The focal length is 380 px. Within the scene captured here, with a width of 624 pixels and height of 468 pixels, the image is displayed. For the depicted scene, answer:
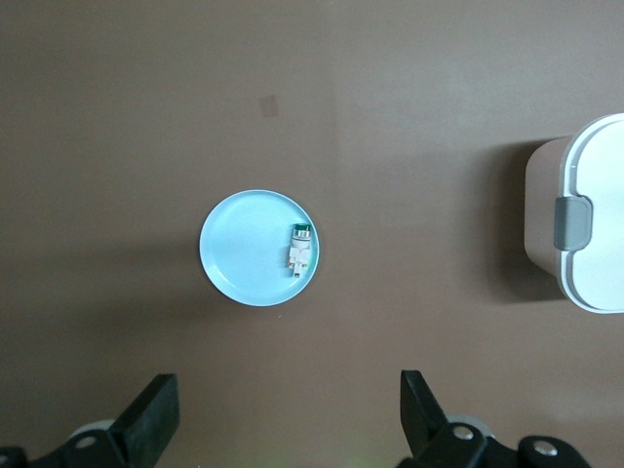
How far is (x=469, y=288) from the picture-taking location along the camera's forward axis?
0.614 meters

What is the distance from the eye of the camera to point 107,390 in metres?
0.651

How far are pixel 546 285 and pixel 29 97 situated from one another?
85.5 centimetres

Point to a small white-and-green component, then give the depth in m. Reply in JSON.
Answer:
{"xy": [297, 250], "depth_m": 0.568}

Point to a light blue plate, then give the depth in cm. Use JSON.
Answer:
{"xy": [238, 253], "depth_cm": 59.9}

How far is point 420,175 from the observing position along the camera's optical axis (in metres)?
0.579

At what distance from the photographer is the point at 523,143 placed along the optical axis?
570 millimetres

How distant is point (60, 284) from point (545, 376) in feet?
2.722

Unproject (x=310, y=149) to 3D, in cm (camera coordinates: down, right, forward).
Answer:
(-13.4, -0.7, 57.2)

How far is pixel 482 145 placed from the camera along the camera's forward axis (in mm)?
570

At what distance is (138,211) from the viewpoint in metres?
0.591

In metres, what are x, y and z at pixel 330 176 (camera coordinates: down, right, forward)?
(-0.094, 0.023, 0.580)

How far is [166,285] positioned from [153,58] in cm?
34.5

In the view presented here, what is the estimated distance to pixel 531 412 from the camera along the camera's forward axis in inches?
25.86

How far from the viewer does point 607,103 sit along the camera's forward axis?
558 mm

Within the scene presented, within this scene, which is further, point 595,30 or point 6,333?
point 6,333

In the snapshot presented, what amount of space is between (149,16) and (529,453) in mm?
648

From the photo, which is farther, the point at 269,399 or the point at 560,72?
the point at 269,399

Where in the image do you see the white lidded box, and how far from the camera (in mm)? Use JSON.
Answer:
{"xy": [589, 225], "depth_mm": 435}
